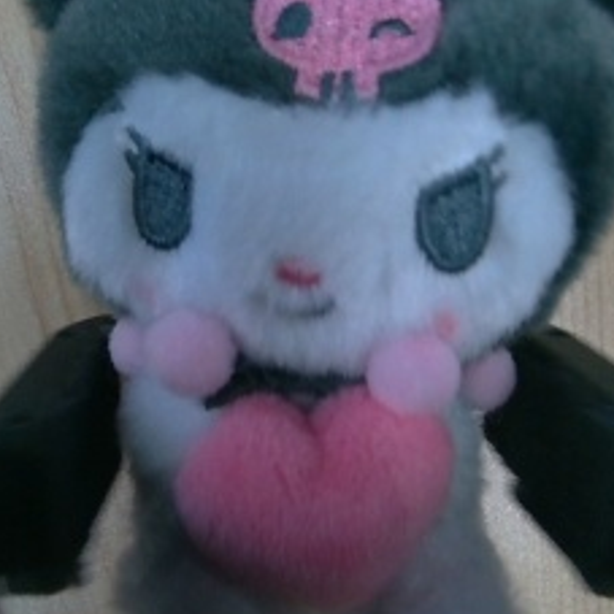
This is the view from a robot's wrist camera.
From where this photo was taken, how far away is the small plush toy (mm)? About 54 mm
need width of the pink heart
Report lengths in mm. About 23 mm
